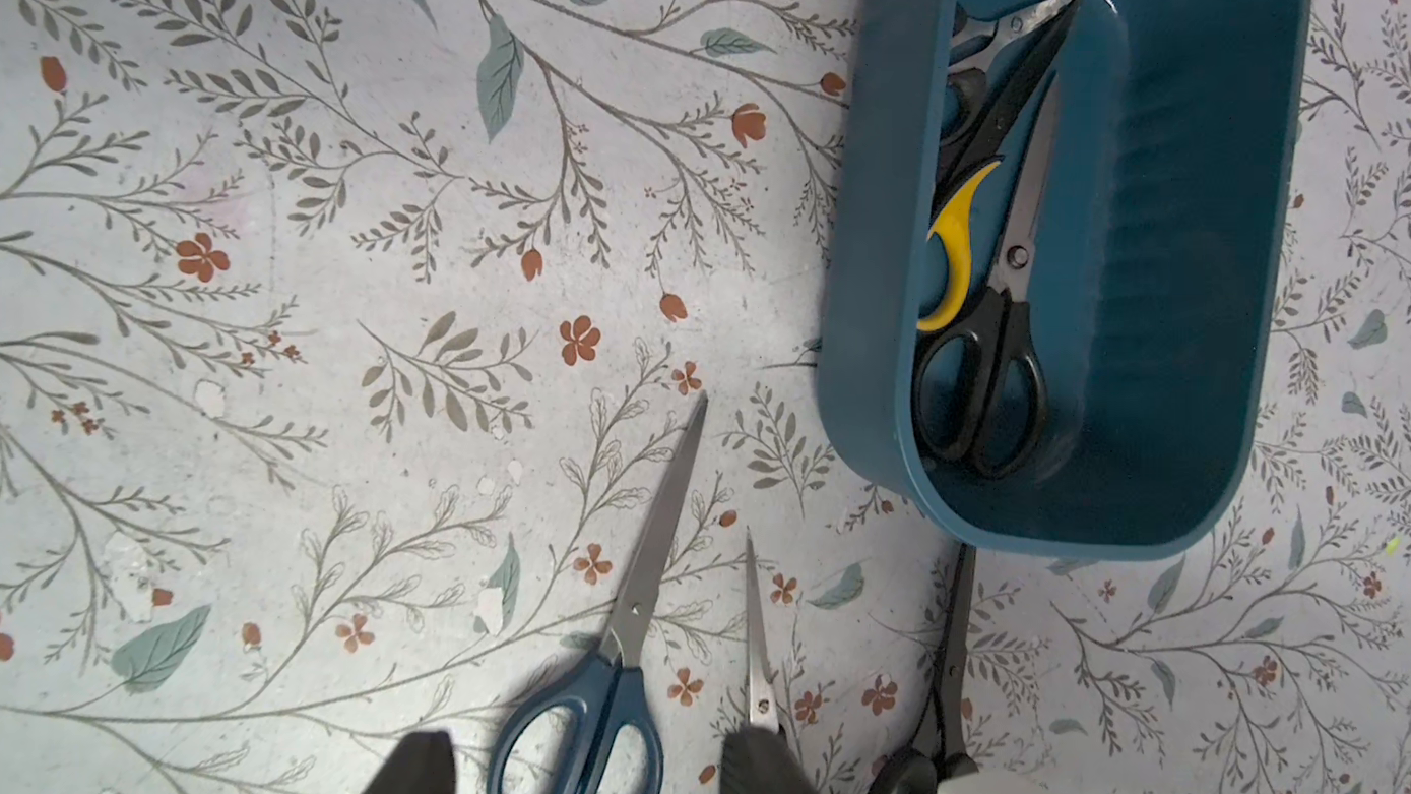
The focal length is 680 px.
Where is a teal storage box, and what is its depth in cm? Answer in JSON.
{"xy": [1198, 197], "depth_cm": 27.9}
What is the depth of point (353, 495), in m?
0.224
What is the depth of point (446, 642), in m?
0.234
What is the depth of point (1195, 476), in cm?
26.1
